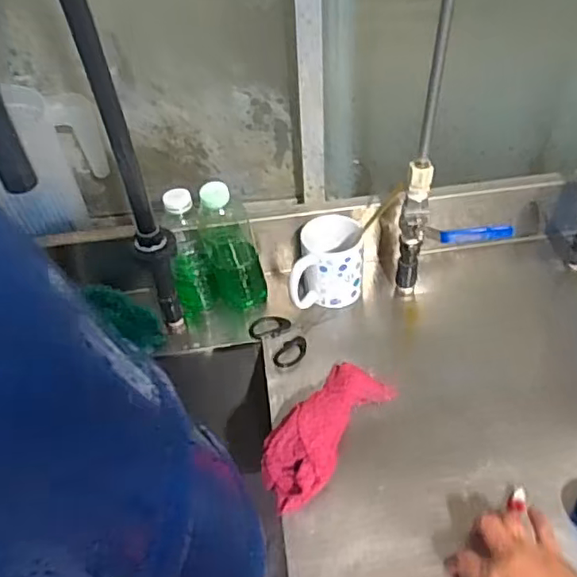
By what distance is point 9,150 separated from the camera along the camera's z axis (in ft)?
1.135

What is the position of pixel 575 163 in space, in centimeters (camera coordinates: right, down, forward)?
(42.5, -18.6, 82.9)

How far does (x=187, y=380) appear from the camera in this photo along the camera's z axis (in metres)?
0.748

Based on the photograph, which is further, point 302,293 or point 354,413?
point 302,293

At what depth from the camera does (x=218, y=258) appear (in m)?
0.727

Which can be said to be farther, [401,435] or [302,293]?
[302,293]

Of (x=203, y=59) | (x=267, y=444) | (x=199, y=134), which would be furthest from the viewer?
(x=199, y=134)

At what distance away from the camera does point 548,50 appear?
2.554 ft

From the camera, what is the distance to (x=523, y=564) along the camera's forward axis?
0.473m

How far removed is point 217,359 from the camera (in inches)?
29.77

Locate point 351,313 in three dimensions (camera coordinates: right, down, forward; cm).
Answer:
(8.7, 3.5, 79.5)

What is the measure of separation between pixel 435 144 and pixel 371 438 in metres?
0.436

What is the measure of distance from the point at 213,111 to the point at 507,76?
41.9cm

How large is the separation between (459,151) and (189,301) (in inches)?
17.65

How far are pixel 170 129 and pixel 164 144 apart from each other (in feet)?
0.084

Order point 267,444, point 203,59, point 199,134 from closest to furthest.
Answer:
1. point 267,444
2. point 203,59
3. point 199,134

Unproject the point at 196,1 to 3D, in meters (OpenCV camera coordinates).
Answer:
(-0.108, -0.338, 0.682)

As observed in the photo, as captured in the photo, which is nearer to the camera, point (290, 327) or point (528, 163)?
point (290, 327)

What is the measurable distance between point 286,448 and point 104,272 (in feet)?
1.411

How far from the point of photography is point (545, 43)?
30.63 inches

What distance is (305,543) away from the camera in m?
0.579

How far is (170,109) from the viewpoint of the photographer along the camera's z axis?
30.92 inches

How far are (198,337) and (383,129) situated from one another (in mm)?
395
